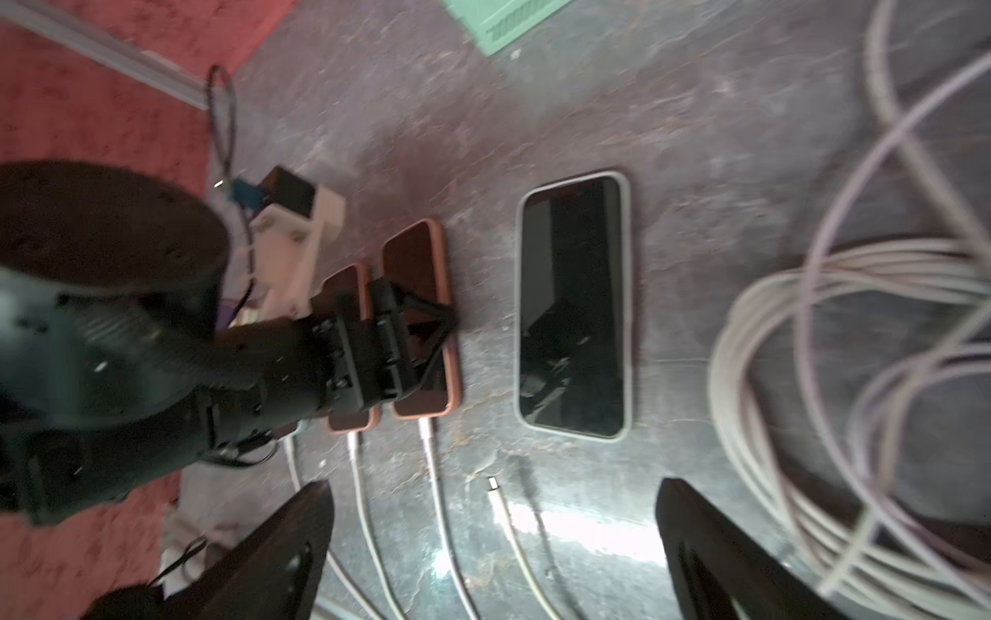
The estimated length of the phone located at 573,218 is 15.2 cm.
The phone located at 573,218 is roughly 7.5 cm across.
